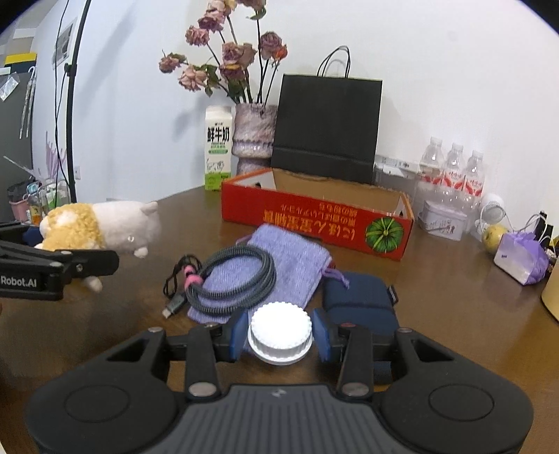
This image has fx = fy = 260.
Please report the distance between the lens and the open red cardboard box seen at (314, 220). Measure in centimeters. around 41 centimeters
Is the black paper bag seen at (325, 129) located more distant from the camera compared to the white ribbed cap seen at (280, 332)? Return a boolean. true
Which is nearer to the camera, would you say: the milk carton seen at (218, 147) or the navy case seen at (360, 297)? the navy case
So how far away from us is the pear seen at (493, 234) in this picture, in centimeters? around 43 centimeters
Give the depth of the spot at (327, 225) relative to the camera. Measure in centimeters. around 40 centimeters
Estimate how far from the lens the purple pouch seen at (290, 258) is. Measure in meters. around 0.27 meters
